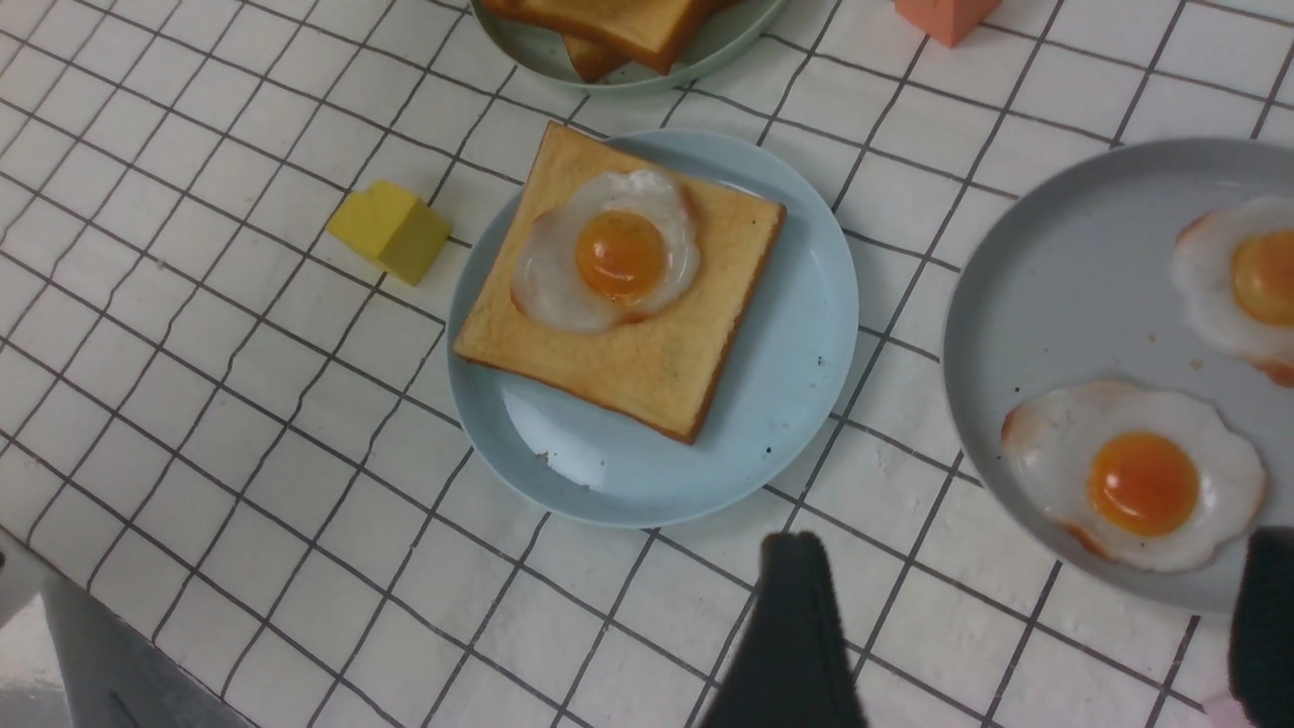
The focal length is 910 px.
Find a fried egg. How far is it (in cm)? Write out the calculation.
Location: (607, 254)
Endpoints: (512, 278), (694, 225)
Span in pixels = √((694 − 512)² + (278 − 225)²) = 190 px
Physical span ≈ 8.6 cm
Distance from the camera = focal length × physical span ÷ span in pixels = 910 × 8.6 ÷ 190 = 41.2 cm
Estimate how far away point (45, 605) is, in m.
0.473
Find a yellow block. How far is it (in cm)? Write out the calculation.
Location: (389, 232)
Endpoints: (369, 260), (413, 193)
Span in pixels = √((413 − 369)² + (260 − 193)²) = 80 px
Physical span ≈ 3.8 cm
Distance from the camera = focal length × physical span ÷ span in pixels = 910 × 3.8 ÷ 80 = 43.2 cm
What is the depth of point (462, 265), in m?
0.443
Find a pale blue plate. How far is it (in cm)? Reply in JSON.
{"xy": [799, 334], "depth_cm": 40.6}
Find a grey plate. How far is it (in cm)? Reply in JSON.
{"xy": [1051, 254], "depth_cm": 38.6}
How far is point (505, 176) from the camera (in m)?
0.475
